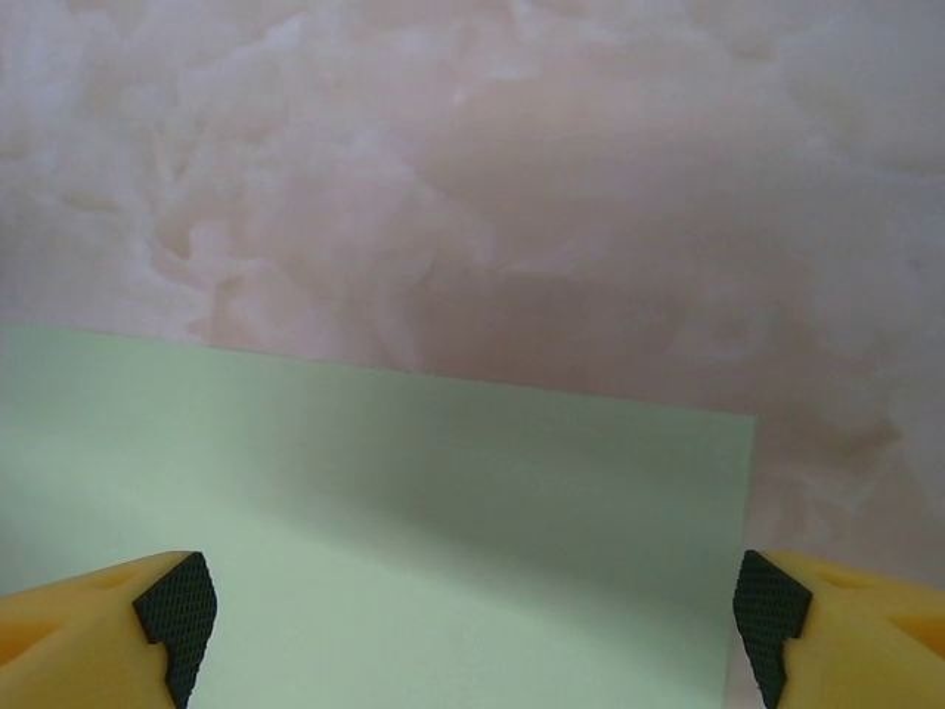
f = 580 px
To line the gripper up with the paper located at (442, 504), it needs to move 0.007 m to the left.
Along where the gripper points, the separation between its tips and the paper located at (442, 504) is 0.026 m.
